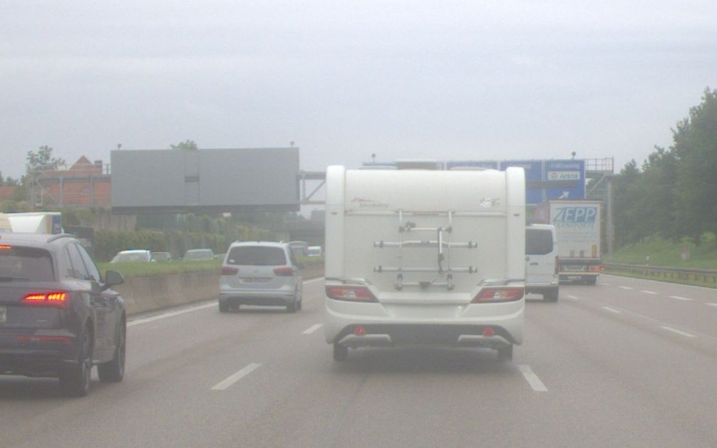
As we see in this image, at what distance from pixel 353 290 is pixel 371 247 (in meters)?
0.55

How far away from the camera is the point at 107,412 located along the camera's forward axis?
22378 mm

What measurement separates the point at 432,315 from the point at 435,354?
2833mm

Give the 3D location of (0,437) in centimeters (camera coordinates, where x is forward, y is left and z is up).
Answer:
(1921, 280, -166)

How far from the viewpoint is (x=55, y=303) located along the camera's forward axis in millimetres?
22400

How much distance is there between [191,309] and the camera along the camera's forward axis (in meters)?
56.6

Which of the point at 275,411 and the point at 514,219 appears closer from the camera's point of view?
the point at 275,411

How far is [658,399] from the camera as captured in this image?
25113 millimetres

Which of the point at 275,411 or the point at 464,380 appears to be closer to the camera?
the point at 275,411

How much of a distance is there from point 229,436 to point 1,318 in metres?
3.48

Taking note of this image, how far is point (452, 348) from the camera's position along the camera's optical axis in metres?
31.5

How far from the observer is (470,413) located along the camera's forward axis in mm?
22646

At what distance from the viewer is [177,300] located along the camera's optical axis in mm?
58553

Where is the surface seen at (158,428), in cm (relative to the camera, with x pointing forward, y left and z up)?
(2047, 167, -170)

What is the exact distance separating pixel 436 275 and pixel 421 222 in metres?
0.64

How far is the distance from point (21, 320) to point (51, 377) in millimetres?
637

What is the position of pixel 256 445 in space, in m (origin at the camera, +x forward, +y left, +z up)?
(18.93, 0.79, -1.70)

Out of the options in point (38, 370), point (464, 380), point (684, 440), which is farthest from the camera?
point (464, 380)

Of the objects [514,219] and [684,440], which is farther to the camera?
[514,219]

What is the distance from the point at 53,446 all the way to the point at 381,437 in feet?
9.14

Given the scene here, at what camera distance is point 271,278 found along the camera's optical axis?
56.4 metres

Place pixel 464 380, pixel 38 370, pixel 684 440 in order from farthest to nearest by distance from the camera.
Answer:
pixel 464 380
pixel 38 370
pixel 684 440

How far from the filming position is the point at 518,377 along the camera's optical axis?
2895 cm
